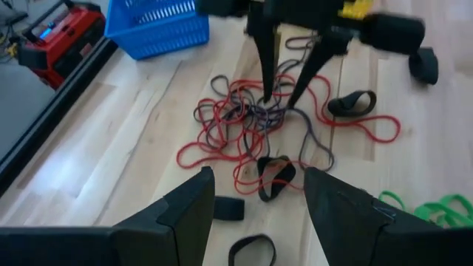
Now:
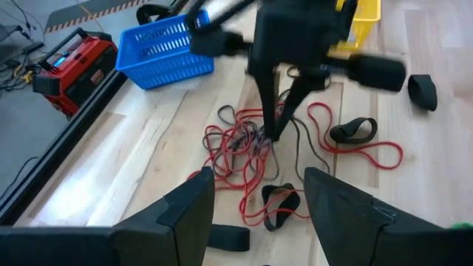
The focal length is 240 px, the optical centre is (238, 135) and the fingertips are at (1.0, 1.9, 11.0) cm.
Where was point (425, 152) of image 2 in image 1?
[421, 125]
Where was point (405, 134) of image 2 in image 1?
[403, 107]
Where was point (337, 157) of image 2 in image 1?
[334, 130]
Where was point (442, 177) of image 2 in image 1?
[437, 150]
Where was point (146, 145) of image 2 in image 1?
[138, 116]
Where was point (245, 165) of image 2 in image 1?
[239, 136]
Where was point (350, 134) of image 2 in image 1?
[348, 107]
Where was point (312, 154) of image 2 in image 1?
[309, 127]
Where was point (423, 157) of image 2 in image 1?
[420, 130]
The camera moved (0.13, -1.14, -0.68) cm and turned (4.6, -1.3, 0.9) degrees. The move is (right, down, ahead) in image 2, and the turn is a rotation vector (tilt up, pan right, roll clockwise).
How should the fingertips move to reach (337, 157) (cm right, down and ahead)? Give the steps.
In image 1: (334, 130)
Lens distortion: small
With the camera's turn undone = (334, 130) rotated by (-4.6, 1.3, -0.9) degrees = (341, 148)
Shift in y = 148 − 157 = -9 px, too small to triangulate
Depth by eye ≈ 27.4 cm
Right of the camera = (x − centre x) × depth / focal length = (337 − 238) × 27.4 / 240 = 11.3 cm
Down from the camera = (y − centre y) × depth / focal length = (157 − 135) × 27.4 / 240 = 2.5 cm
Offset = (right, down, depth) − fingertips = (11.3, 2.5, 27.4) − (1.0, 1.9, 11.0) = (10.3, 0.6, 16.4) cm
Is that point where the fingertips would close? no
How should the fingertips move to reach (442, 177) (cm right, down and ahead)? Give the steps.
In image 1: (437, 150)
Lens distortion: small
With the camera's turn undone = (437, 150) rotated by (-4.6, 1.3, -0.9) degrees = (448, 167)
Shift in y = 167 − 177 = -10 px
Pixels from centre = 167 − 135 = 32 px
Depth = (focal length × move down − pixels from centre × move ahead) / shift = (240 × (-1.14) − 32 × (-0.68)) / (-10) = (-273.6 − (-21.76)) / (-10) = -251.84 / (-10) = 25.2 cm
Right of the camera ≈ 21.7 cm
Down from the camera ≈ 4.5 cm
Offset = (right, down, depth) − fingertips = (21.7, 4.5, 25.2) − (1.0, 1.9, 11.0) = (20.7, 2.6, 14.2) cm
Is that point where the fingertips would close? no
